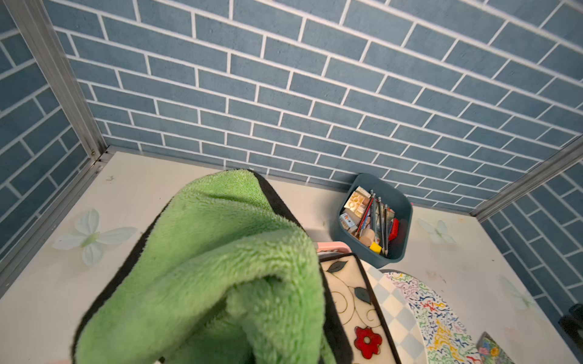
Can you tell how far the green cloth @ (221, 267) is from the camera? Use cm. 5.8 centimeters
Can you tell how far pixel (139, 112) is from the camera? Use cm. 46.5 centimeters
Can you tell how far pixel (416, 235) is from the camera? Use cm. 58.7 centimeters
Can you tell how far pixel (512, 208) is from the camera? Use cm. 62.8 centimeters
